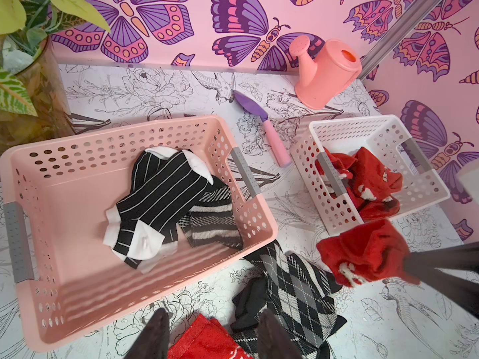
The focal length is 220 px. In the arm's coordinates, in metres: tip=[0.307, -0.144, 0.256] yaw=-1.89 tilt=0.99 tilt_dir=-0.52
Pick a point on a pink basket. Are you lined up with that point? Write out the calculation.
Pink basket: at (20, 165)
Spot straight below the gripper: (162, 321)
Error right in the picture ≈ -0.189 m
Error up in the picture ≈ 0.154 m
Picture right, in the arm's axes = (cos(yaw), sin(yaw)) = (cos(-1.89), sin(-1.89)) = (-0.314, -0.949)
Picture up, in the arm's axes = (-sin(yaw), cos(yaw)) = (0.949, -0.314)
Move = error right × picture right + error up × picture up = -0.189 × (-0.314, -0.949) + 0.154 × (0.949, -0.314) = (0.205, 0.131) m
New position = tip + move = (0.307, -0.144) + (0.205, 0.131) = (0.512, -0.013) m
Length of the move = √(0.205² + 0.131²) = 0.243 m
Lined up (within 0.02 m)? 0.243 ≥ 0.02, so no
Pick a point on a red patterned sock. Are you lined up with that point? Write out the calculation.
Red patterned sock: at (211, 358)
Spot straight below the gripper: (162, 321)
Error right in the picture ≈ 0.060 m
Error up in the picture ≈ -0.038 m
Picture right, in the arm's axes = (cos(yaw), sin(yaw)) = (cos(-1.89), sin(-1.89)) = (-0.314, -0.949)
Picture up, in the arm's axes = (-sin(yaw), cos(yaw)) = (0.949, -0.314)
Move = error right × picture right + error up × picture up = 0.060 × (-0.314, -0.949) + (-0.038) × (0.949, -0.314) = (-0.055, -0.045) m
New position = tip + move = (0.307, -0.144) + (-0.055, -0.045) = (0.252, -0.189) m
Length of the move = √((-0.055)² + (-0.045)²) = 0.071 m
Lined up (within 0.02 m)? 0.071 ≥ 0.02, so no
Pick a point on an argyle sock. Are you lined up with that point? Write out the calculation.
Argyle sock: at (297, 292)
Spot straight below the gripper: (162, 321)
Error right in the picture ≈ 0.198 m
Error up in the picture ≈ 0.036 m
Picture right, in the arm's axes = (cos(yaw), sin(yaw)) = (cos(-1.89), sin(-1.89)) = (-0.314, -0.949)
Picture up, in the arm's axes = (-sin(yaw), cos(yaw)) = (0.949, -0.314)
Move = error right × picture right + error up × picture up = 0.198 × (-0.314, -0.949) + 0.036 × (0.949, -0.314) = (-0.028, -0.199) m
New position = tip + move = (0.307, -0.144) + (-0.028, -0.199) = (0.279, -0.343) m
Length of the move = √((-0.028)² + (-0.199)²) = 0.201 m
Lined up (within 0.02 m)? 0.201 ≥ 0.02, so no
